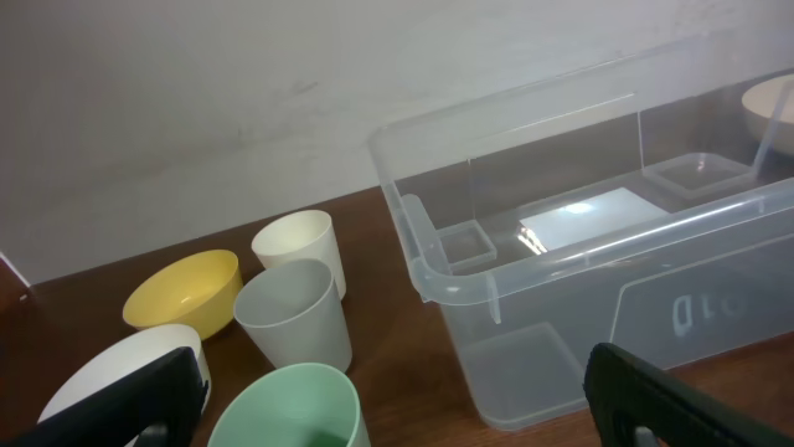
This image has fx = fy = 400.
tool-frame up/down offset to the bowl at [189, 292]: Down by 203 mm.
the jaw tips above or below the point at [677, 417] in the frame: Above.
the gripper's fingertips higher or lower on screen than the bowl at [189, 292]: Lower.
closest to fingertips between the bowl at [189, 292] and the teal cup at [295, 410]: The teal cup.
